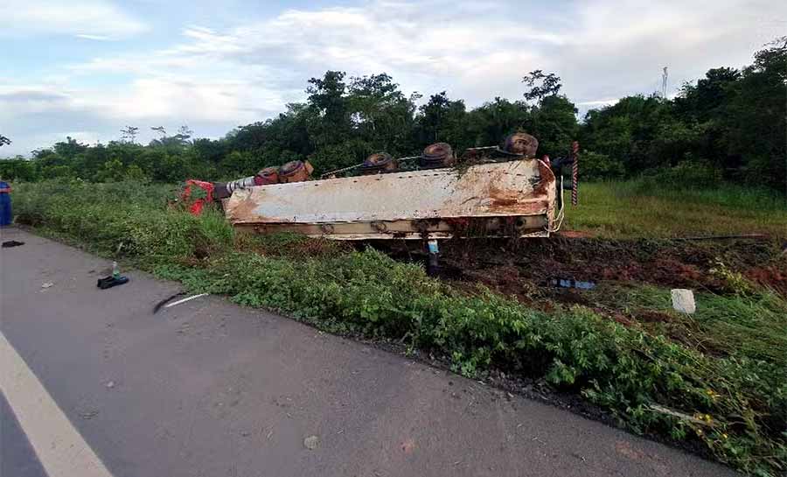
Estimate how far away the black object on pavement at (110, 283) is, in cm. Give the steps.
Edges: (96, 285), (128, 277)
True span ≈ 36.3 cm
Apparent span = √((128 − 96)² + (285 − 277)²) = 33 px
Focal length ≈ 400 px
Distance = focal length × true span ÷ apparent span = 400 × 36.3 ÷ 33 = 440.0 cm
